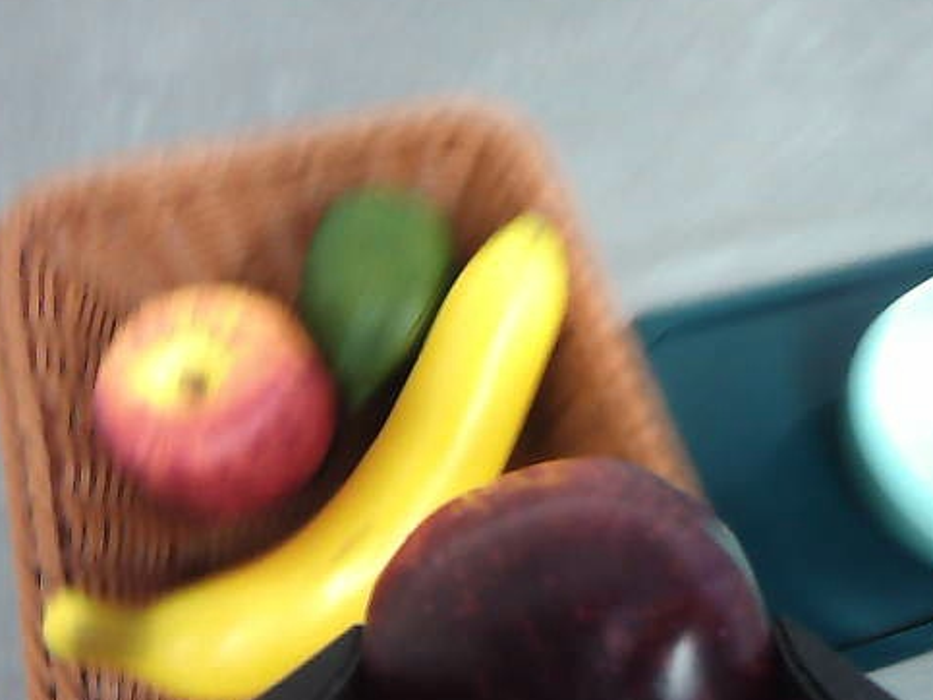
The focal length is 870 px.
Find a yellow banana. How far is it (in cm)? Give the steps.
Pixel: (358, 515)
Opposite edges: (126, 675), (564, 316)
Apparent size = sqrt((564 - 126)^2 + (675 - 316)^2) = 566 px
True size ≈ 17.2 cm
Depth = focal length * true size / apparent size = 870 * 17.2 / 566 = 26.4 cm
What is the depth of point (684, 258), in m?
0.39
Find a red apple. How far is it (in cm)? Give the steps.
Pixel: (215, 399)
Opposite edges: (156, 295), (267, 503)
Apparent size = sqrt((267 - 156)^2 + (503 - 295)^2) = 236 px
True size ≈ 7.5 cm
Depth = focal length * true size / apparent size = 870 * 7.5 / 236 = 27.6 cm
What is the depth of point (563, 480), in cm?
11.2
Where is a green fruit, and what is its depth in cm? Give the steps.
Pixel: (377, 283)
Opposite edges: (303, 261), (426, 323)
Apparent size = sqrt((426 - 303)^2 + (323 - 261)^2) = 138 px
True size ≈ 4.7 cm
Depth = focal length * true size / apparent size = 870 * 4.7 / 138 = 29.6 cm
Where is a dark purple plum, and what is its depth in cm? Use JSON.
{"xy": [570, 677], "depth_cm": 9.4}
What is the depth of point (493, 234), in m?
0.33
